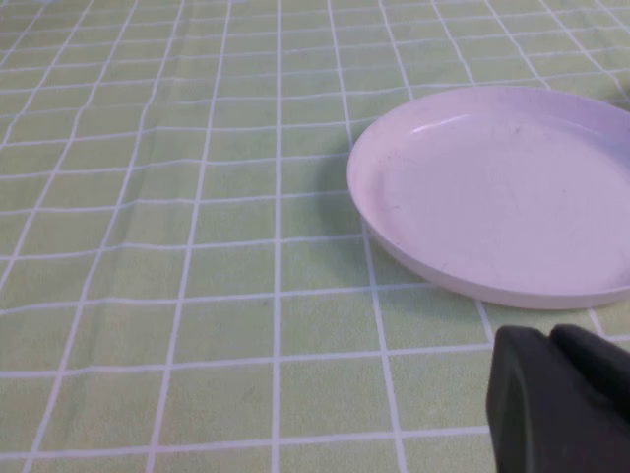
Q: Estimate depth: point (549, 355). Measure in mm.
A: About 97 mm
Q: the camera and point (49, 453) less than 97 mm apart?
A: No
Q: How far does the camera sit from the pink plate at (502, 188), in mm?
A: About 346 mm
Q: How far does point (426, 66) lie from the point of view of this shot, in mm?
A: About 472 mm
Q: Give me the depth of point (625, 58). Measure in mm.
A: About 462 mm
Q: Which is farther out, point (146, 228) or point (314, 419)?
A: Point (146, 228)
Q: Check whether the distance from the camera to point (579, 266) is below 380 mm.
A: Yes
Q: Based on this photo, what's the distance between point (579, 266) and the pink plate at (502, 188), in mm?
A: About 70 mm
